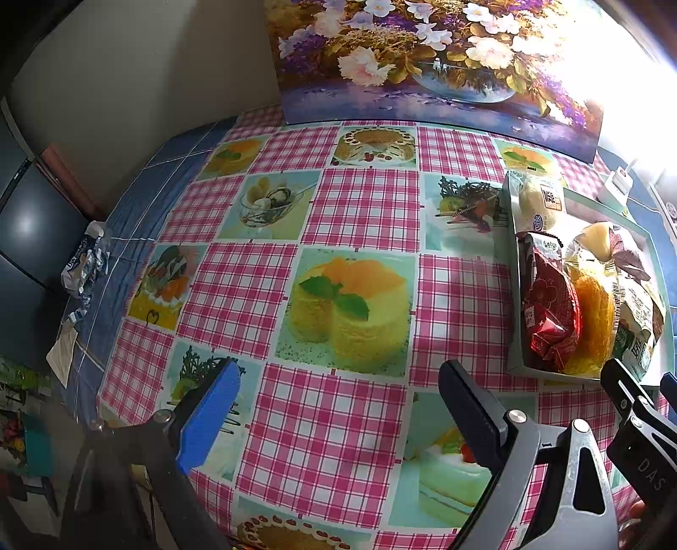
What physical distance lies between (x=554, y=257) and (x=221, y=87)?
690 mm

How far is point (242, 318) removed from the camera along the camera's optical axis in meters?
0.245

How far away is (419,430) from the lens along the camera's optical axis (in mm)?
174

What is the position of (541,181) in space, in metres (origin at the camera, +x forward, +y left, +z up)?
(0.195, -0.218, 0.116)

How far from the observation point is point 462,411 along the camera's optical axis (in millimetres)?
78

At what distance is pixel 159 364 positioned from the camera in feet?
0.780

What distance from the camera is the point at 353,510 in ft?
0.488

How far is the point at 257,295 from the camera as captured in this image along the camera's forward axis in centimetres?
25.4

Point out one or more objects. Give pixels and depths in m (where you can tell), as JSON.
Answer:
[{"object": "tray", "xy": [512, 368], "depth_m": 0.167}, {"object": "checked tablecloth", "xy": [360, 203], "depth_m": 0.284}, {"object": "crumpled wrapper", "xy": [85, 267]}]

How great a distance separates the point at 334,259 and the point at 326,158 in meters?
0.175

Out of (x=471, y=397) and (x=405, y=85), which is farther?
(x=405, y=85)

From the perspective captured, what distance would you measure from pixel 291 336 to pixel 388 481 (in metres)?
0.150

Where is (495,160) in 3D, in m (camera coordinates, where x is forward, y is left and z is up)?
(0.286, -0.225, 0.185)

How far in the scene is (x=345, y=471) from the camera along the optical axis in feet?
0.551

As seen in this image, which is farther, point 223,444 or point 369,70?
point 369,70

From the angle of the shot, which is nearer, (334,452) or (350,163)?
(334,452)

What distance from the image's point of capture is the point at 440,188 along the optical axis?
0.908 ft

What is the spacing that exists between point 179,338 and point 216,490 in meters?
0.167
